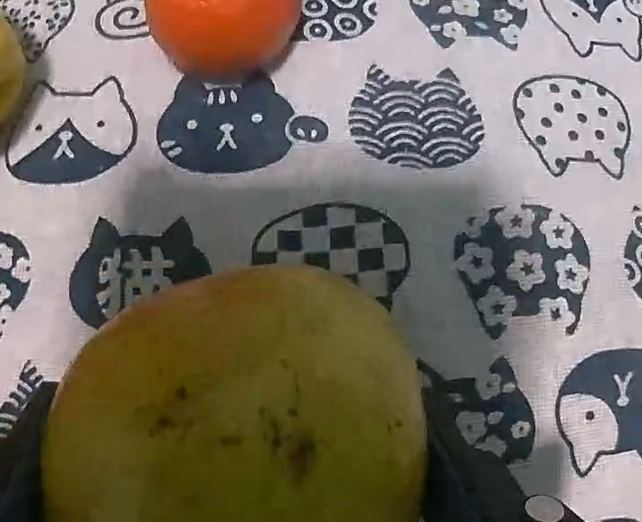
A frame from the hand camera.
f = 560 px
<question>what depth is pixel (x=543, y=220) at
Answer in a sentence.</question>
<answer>I'd say 15.0 centimetres.</answer>
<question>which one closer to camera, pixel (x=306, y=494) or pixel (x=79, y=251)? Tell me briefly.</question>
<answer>Pixel (x=306, y=494).</answer>
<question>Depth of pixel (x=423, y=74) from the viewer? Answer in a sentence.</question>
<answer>It's 16.1 centimetres away.</answer>
